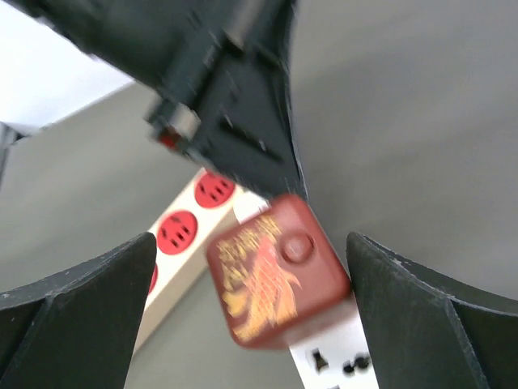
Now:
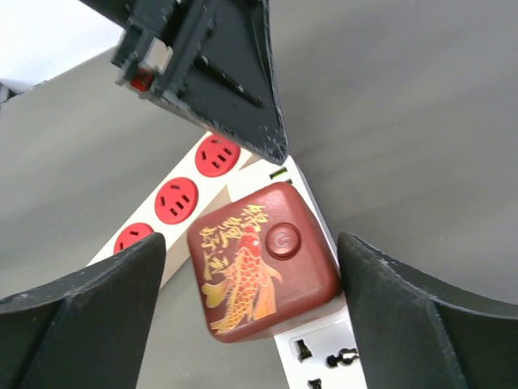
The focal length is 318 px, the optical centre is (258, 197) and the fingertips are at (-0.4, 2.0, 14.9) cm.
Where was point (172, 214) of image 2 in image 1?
[173, 245]
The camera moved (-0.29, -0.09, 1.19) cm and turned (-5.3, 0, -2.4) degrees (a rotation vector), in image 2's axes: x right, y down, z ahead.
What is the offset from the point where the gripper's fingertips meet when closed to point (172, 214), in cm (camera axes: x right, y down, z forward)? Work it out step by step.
Same point in image 1: (173, 245)
Lens distortion: small
With the camera's turn undone = (173, 245) rotated by (5.3, 0, 2.4) degrees = (172, 212)
Parallax in y = 212 - 214 = -2 px, too small to triangulate
Depth ≈ 22.7 cm
Right of the camera = (x - centre x) × depth / focal length = (172 - 258) × 22.7 / 318 = -6.1 cm
Down from the camera = (y - centre y) × depth / focal length = (214 - 197) × 22.7 / 318 = 1.2 cm
From the fingertips = (right, down, depth) - fingertips = (-6.1, 1.2, 22.7) - (-0.4, 2.0, 14.9) = (-5.7, -0.8, 7.8) cm
Is that point where the fingertips would close? no
